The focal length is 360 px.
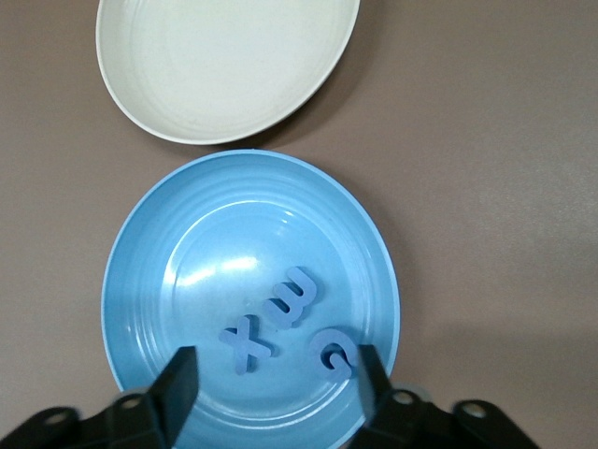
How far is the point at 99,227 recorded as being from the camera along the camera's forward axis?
283 millimetres

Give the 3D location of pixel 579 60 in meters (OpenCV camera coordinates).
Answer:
(0.162, -0.096, 0.209)

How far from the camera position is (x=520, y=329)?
0.671 feet

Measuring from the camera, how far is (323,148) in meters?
0.24

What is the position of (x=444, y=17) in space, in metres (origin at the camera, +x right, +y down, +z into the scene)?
(0.092, -0.134, 0.230)

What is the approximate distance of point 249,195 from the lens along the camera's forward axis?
24.5 centimetres

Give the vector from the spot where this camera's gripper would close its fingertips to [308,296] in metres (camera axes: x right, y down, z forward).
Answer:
(0.016, -0.015, 0.064)

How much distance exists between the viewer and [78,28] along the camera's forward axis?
1.006 feet

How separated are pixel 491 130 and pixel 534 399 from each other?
0.16 metres

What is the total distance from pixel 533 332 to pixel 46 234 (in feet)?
1.18

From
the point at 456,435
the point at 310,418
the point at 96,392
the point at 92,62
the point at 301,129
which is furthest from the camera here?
the point at 92,62

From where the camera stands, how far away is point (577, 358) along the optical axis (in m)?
0.20

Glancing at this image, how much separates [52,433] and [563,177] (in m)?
0.26

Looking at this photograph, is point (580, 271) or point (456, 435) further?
point (580, 271)

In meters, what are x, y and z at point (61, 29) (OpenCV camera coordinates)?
(-0.208, -0.171, 0.311)

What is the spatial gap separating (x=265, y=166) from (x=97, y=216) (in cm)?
15.2

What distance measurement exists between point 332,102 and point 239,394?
0.671 feet

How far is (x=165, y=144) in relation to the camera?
275 millimetres

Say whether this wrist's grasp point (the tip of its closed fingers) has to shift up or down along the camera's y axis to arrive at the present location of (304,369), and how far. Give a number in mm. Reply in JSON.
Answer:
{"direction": "down", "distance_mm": 32}

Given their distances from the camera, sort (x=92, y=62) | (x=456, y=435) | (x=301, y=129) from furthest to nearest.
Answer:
(x=92, y=62), (x=301, y=129), (x=456, y=435)

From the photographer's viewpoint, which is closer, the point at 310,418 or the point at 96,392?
the point at 310,418

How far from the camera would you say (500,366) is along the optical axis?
0.20 meters

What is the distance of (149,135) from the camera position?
27.9cm

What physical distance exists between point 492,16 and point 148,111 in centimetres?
23.8

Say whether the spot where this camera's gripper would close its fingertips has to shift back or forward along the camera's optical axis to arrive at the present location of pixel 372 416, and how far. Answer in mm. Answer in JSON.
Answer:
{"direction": "back", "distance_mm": 58}

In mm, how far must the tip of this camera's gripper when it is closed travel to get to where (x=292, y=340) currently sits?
71

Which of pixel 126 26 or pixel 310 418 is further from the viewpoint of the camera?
pixel 126 26
